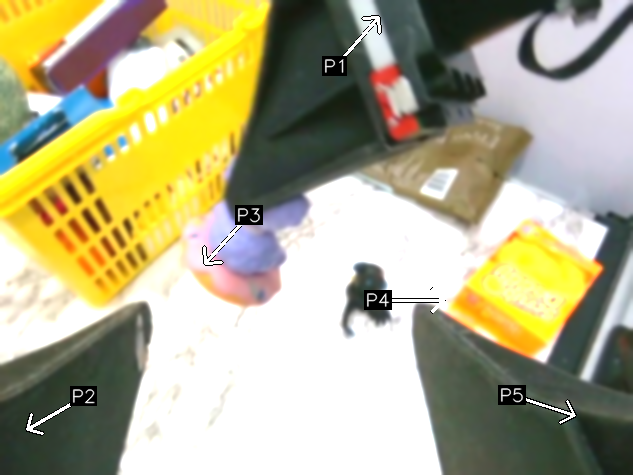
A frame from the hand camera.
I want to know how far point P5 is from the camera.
6.3 centimeters
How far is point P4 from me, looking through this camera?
56.2 centimeters
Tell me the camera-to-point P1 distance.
12.9 centimeters
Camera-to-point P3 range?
22.5 centimeters
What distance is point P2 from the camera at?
8.1 centimeters
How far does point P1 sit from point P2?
12.6 centimeters
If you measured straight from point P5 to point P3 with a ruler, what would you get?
18.6 centimeters
